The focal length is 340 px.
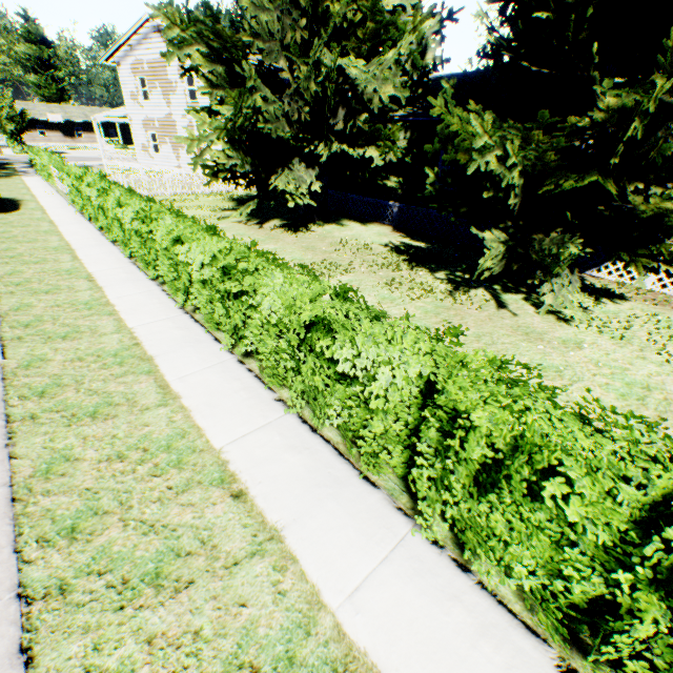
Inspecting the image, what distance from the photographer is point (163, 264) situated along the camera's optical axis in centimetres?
789

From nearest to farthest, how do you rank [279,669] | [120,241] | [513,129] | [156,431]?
[279,669]
[156,431]
[513,129]
[120,241]

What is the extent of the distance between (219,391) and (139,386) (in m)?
1.25

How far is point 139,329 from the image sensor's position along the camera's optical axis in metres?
6.75

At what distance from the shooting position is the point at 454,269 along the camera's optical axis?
11.2 metres

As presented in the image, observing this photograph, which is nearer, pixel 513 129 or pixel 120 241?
pixel 513 129

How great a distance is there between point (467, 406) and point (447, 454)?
2.50 ft

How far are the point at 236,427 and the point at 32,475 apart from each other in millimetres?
2253

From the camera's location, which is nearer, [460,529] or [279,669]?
[279,669]

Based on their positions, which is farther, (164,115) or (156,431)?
(164,115)

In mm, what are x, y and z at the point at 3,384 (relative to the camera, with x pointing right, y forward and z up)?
(-5092, 5148, -732)

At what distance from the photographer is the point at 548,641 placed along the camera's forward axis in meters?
2.73

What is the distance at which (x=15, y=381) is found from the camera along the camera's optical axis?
17.1 ft

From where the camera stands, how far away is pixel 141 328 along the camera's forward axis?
679 centimetres

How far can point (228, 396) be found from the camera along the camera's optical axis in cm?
513

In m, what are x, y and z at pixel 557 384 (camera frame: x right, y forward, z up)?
(3.90, 5.93, -0.84)

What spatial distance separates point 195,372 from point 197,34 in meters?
12.0

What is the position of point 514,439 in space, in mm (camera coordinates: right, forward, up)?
(1360, 2568, -783)

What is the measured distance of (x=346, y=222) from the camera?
16.9 m

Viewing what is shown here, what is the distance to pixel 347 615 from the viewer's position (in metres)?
2.83

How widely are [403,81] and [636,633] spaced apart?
15.4 m

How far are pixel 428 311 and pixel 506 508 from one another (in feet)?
19.9

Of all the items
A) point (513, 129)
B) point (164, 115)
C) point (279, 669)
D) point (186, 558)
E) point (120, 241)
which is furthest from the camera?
point (164, 115)
